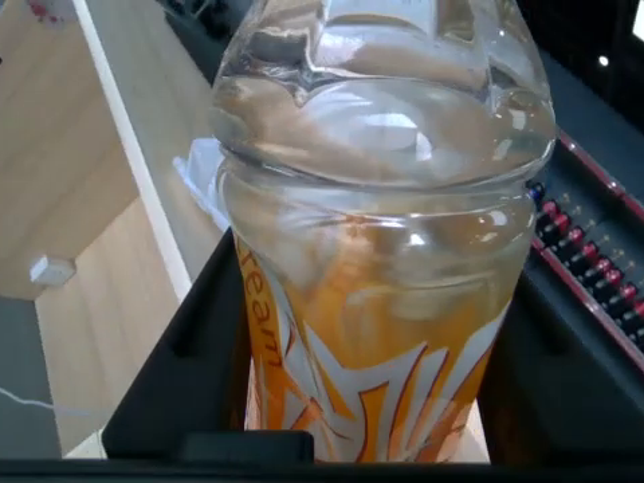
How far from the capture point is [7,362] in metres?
1.25

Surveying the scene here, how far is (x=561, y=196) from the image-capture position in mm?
2029

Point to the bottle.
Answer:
(379, 255)

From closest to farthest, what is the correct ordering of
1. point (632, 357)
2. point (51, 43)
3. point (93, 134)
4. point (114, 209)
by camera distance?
point (51, 43) < point (93, 134) < point (114, 209) < point (632, 357)

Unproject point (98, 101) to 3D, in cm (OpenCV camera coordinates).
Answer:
(-51.8, -32.6, 100.7)

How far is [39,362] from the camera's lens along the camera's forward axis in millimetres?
1319

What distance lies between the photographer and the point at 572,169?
205.3cm

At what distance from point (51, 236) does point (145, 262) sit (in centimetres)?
27.4

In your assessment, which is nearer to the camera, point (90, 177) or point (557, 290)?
point (90, 177)

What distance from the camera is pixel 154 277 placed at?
1.23m

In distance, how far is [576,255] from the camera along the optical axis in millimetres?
1946

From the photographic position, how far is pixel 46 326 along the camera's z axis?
1.42m

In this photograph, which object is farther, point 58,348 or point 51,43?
point 58,348

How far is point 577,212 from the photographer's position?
199.6cm

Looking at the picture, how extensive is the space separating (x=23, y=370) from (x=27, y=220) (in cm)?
45.4

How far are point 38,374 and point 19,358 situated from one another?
72 mm

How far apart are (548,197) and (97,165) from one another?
1.89 metres

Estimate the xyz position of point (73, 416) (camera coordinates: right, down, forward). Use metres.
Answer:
(-0.719, 0.507, 1.255)
